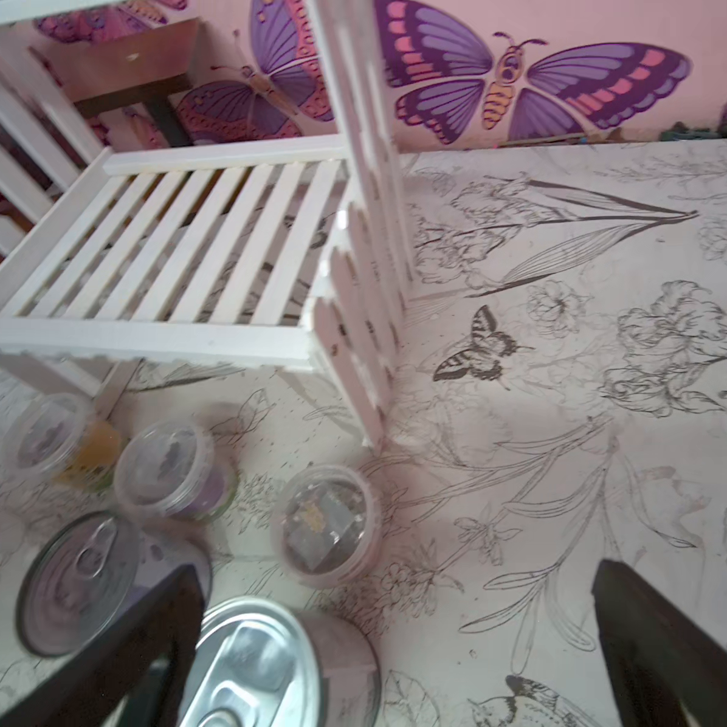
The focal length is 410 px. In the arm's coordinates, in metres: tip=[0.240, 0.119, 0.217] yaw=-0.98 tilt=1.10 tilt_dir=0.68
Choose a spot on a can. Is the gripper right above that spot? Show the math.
Can: pixel (104, 561)
Spot straight below the gripper: (461, 645)
Offset right in the picture ≈ -0.207 m
Offset up in the picture ≈ 0.036 m
Picture right, in the arm's axes = (cos(yaw), sin(yaw)) = (cos(-0.98), sin(-0.98)) = (0.557, -0.830)
Picture up, in the arm's axes = (-sin(yaw), cos(yaw)) = (0.830, 0.557)
Move = offset right × picture right + offset up × picture up = -0.207 × (0.557, -0.830) + 0.036 × (0.830, 0.557) = (-0.085, 0.192) m
Goal = tip + move = (0.240, 0.119) + (-0.085, 0.192) = (0.155, 0.311) m
Distance to move = √((-0.085)² + 0.192²) = 0.210 m
Lined up (within 0.02 m)? 0.210 ≥ 0.02, so no
